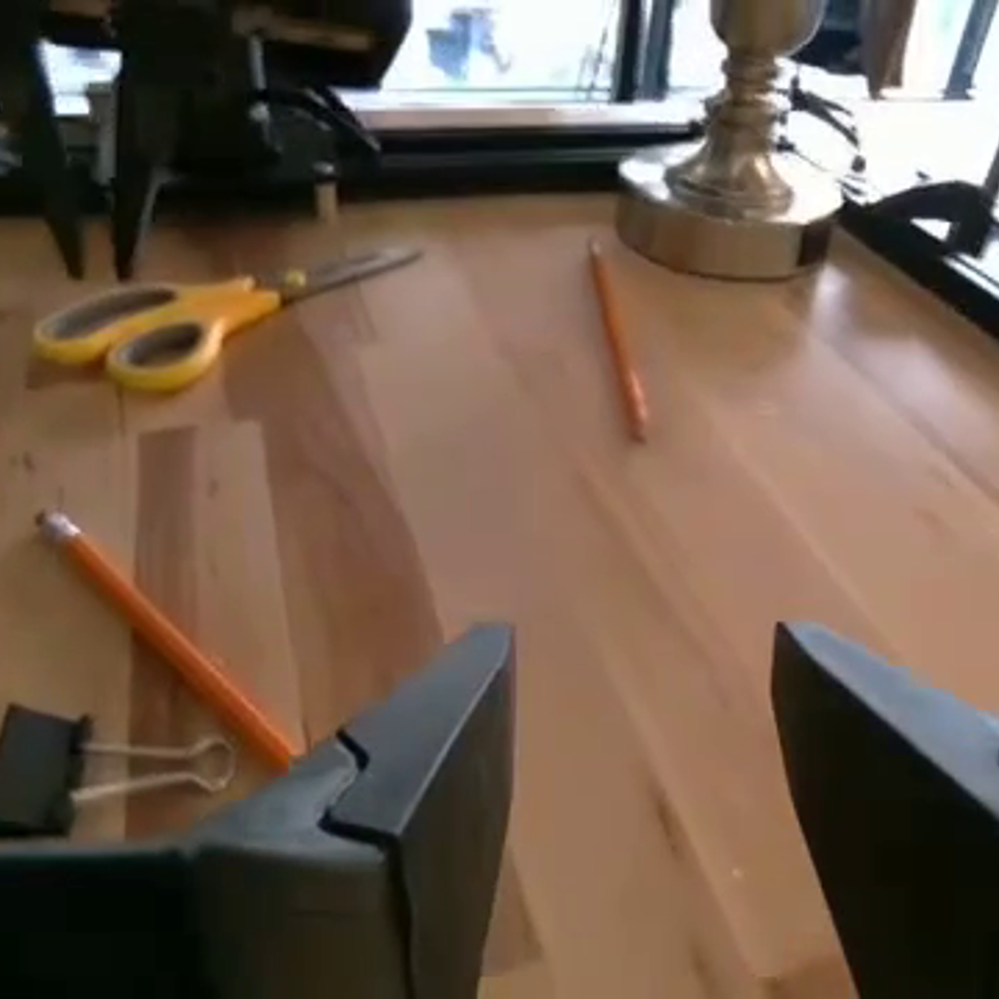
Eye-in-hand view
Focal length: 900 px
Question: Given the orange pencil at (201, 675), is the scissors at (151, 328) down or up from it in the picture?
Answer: Up

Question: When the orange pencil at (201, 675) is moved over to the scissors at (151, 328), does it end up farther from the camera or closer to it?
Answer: Farther

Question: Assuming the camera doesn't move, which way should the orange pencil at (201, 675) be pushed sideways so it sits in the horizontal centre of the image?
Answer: Right

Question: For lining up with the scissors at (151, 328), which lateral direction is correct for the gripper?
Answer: Left

